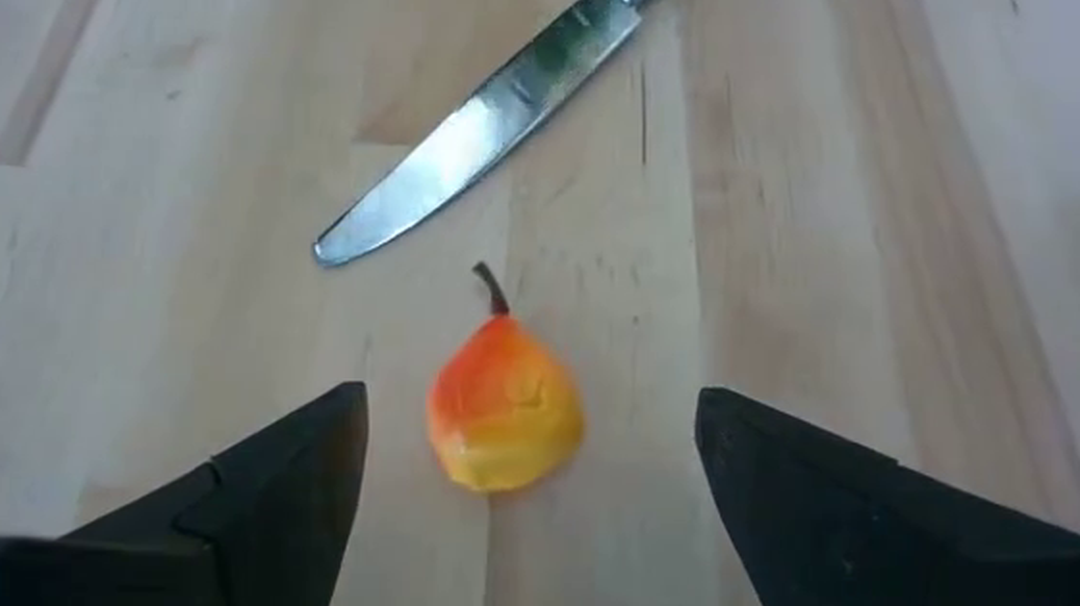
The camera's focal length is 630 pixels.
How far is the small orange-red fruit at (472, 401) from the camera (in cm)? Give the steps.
Physical span ≈ 2.8 cm
Opposite edges: (428, 436), (544, 346)
Span in pixels = √((544 - 428)² + (436 - 346)²) = 147 px
Distance from the camera = focal length · physical span / span in pixels = 630 · 2.8 / 147 = 12.0 cm
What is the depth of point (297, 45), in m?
0.183
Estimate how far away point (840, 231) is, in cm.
15.5
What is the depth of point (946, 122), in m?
0.168
